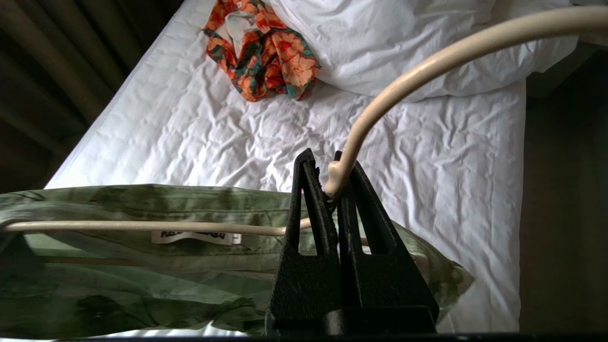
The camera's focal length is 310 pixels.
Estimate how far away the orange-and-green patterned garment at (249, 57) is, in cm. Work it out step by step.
Physical span ≈ 22.5 cm
Edge pixels: (228, 76), (287, 26)
Apparent span = √((287 - 228)² + (76 - 26)²) = 77 px
Distance = focal length · physical span / apparent span = 310 · 22.5 / 77 = 90.6 cm
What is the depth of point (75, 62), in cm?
133.1
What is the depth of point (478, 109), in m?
0.87
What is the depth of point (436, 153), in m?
0.81
